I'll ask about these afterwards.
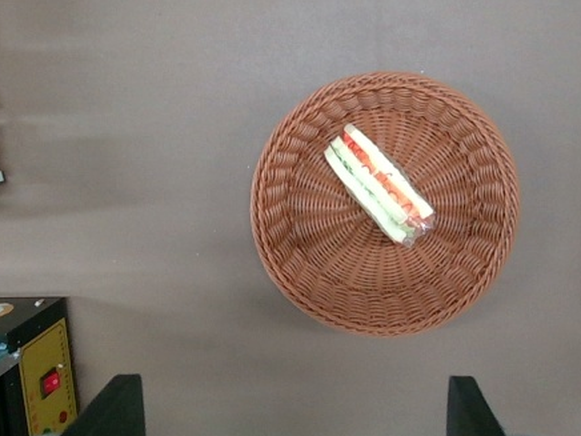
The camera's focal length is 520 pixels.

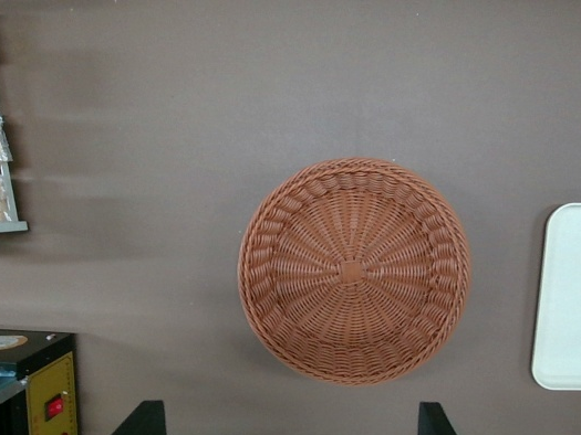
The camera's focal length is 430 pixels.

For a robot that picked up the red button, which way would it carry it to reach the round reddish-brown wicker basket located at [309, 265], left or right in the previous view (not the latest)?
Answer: Right
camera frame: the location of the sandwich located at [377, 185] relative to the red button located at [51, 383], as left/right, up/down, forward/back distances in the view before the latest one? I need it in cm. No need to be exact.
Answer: Right: 37 cm, then up: 22 cm, then back: 8 cm
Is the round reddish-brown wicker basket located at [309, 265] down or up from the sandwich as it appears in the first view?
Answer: Down
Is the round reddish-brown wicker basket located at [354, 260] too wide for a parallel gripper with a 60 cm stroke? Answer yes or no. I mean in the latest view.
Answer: No
